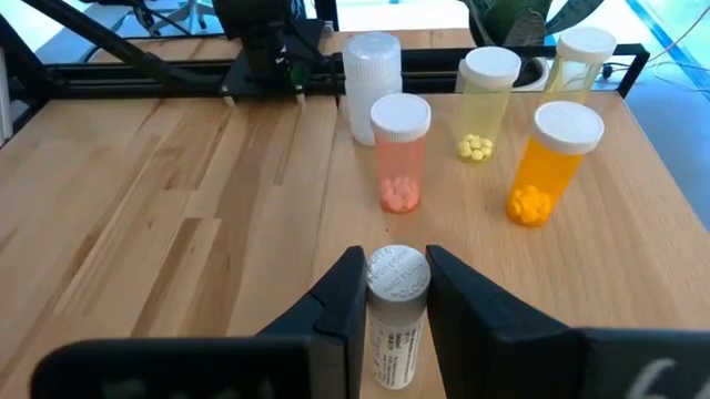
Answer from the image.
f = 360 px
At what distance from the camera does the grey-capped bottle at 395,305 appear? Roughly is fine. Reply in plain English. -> The grey-capped bottle at 395,305 sits 0.09 m from the camera.
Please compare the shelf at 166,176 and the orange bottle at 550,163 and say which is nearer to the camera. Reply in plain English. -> Of the orange bottle at 550,163 and the shelf at 166,176, the one nearer the lens is the orange bottle.
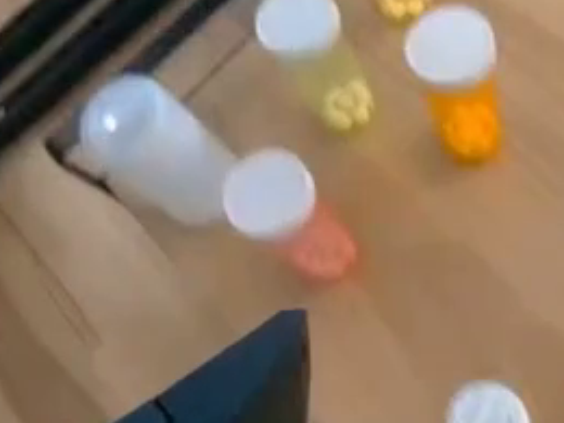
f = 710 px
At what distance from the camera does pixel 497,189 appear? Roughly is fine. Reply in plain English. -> Pixel 497,189 sits 0.25 m from the camera.
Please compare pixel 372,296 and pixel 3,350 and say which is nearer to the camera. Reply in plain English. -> Of pixel 3,350 and pixel 372,296, the one nearer the lens is pixel 372,296.
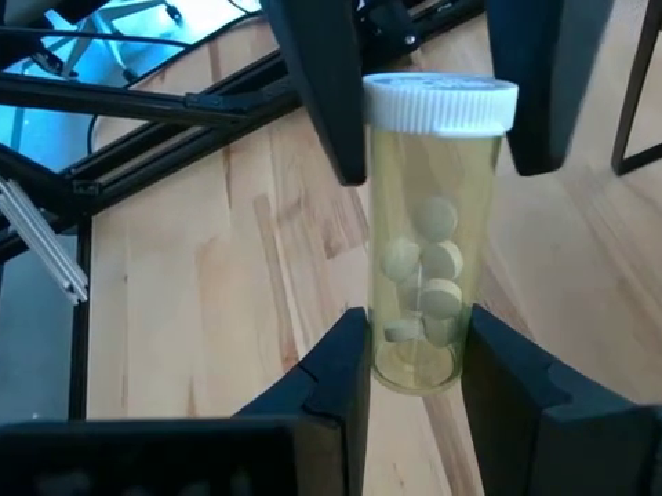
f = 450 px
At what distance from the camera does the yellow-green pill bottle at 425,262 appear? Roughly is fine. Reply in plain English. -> The yellow-green pill bottle at 425,262 sits 0.09 m from the camera.
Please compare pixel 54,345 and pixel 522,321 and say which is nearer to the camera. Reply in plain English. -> Of pixel 522,321 and pixel 54,345, the one nearer the lens is pixel 522,321.
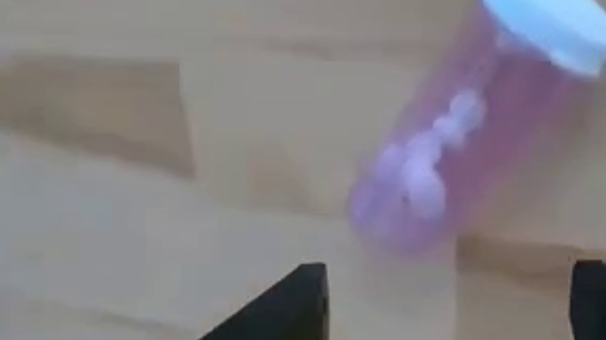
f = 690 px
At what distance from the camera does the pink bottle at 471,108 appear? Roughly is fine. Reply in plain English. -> The pink bottle at 471,108 sits 0.14 m from the camera.
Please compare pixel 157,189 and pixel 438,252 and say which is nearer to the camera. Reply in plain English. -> Of pixel 438,252 and pixel 157,189, the one nearer the lens is pixel 438,252.
